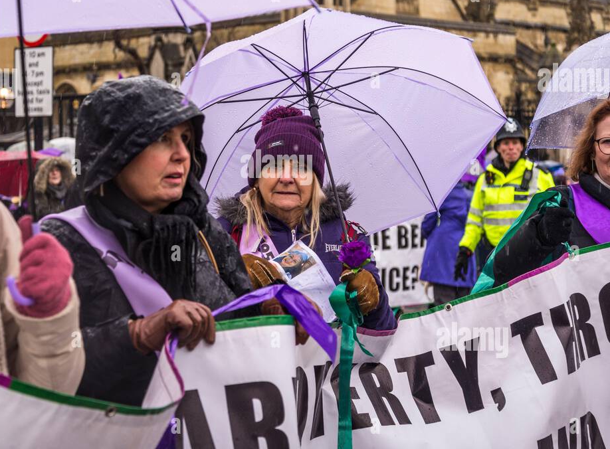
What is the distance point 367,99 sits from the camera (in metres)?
5.43

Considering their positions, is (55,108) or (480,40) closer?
(55,108)

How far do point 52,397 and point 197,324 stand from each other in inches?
20.7

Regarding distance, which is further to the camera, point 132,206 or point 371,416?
point 371,416

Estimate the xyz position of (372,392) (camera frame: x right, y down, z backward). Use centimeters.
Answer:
(27, 67, -432)

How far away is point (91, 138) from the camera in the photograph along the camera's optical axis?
3291mm

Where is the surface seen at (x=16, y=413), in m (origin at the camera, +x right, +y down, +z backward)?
(-0.72, 0.47, -2.68)

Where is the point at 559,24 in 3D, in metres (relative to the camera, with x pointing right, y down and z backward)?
(13.70, -10.74, -58.08)

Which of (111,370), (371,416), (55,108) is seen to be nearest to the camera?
(111,370)

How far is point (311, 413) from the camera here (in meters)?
4.08

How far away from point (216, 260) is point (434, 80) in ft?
7.05

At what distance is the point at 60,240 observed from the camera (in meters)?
3.24

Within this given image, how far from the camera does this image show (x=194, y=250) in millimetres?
3464

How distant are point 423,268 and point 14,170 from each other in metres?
4.48

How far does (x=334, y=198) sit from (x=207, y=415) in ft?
5.59

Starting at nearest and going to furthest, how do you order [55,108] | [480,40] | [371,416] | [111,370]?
[111,370], [371,416], [55,108], [480,40]

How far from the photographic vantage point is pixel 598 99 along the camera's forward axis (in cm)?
583

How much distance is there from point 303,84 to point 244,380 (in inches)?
87.9

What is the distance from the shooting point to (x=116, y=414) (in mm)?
2823

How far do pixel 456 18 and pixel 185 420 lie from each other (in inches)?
1783

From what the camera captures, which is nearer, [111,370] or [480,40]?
[111,370]

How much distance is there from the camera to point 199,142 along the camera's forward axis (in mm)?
3599

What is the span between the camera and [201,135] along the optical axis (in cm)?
353
